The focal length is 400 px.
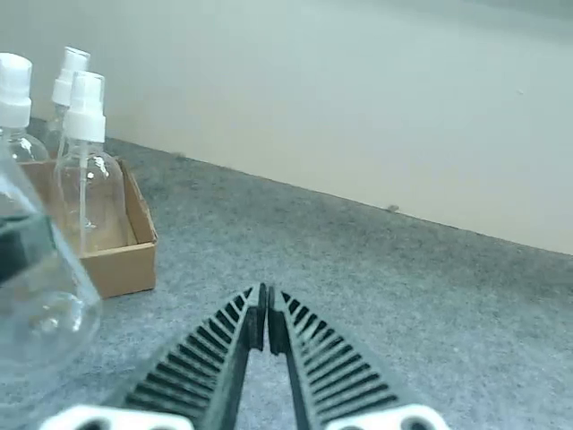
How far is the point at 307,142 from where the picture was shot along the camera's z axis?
0.458 metres

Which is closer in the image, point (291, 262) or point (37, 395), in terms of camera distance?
point (37, 395)

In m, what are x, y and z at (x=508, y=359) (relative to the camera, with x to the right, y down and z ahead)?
(0.154, 0.105, 0.296)

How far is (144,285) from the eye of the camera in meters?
0.296

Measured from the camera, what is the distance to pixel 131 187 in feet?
1.170

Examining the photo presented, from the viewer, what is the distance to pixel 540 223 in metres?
0.429

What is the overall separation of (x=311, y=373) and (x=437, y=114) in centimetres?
37.3

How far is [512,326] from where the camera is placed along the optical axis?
32.7 centimetres

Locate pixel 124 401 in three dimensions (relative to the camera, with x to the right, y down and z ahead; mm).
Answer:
(-32, 35, 76)

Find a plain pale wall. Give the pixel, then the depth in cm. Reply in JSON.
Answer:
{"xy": [358, 107], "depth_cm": 42.7}

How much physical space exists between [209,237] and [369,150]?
199 millimetres

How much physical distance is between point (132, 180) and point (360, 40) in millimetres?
254

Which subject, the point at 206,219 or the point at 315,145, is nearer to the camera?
the point at 206,219

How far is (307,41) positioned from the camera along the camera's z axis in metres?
0.412

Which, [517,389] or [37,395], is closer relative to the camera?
[37,395]

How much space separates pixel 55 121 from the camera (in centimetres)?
29.9

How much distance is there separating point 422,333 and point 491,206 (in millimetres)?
199

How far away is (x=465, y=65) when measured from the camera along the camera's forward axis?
1.262ft
